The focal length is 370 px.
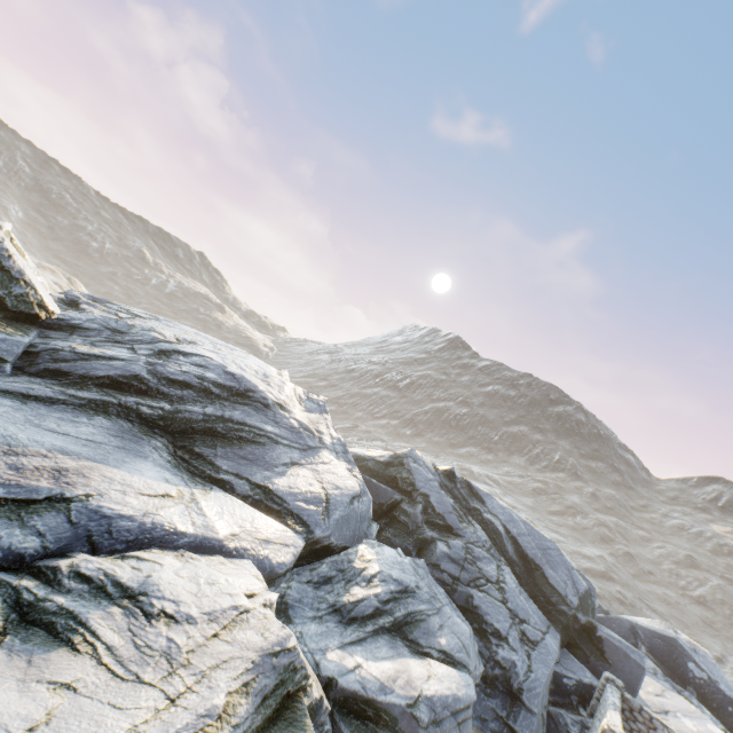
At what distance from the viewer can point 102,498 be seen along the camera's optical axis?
7793 millimetres

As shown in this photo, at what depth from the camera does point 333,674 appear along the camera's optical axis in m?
8.92

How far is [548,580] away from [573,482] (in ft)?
223

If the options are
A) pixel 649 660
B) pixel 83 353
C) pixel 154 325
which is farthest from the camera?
pixel 649 660

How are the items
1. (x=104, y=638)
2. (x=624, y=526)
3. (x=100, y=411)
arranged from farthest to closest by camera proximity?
(x=624, y=526)
(x=100, y=411)
(x=104, y=638)

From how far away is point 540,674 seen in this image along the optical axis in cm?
1358

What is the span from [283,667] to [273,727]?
79cm

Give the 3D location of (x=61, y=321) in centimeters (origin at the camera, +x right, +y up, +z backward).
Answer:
(-1154, 171, -1386)

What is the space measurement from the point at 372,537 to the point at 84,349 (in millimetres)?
12959

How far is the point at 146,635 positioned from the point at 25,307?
12.9 meters

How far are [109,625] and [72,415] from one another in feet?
23.5

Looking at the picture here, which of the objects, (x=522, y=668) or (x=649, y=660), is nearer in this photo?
(x=522, y=668)

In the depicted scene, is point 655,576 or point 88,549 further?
point 655,576

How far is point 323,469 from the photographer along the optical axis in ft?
49.0

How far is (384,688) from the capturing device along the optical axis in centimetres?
890

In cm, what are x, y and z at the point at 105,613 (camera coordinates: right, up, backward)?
(-392, -371, -551)

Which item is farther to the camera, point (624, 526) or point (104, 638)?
point (624, 526)

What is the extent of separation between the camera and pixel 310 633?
9.96 meters

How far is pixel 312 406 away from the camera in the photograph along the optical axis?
19.1 meters

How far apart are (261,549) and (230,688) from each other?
438 cm

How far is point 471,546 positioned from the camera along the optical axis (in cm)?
1770

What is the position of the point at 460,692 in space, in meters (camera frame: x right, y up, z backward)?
(2.51, -8.65, -9.73)

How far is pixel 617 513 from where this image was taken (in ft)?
226
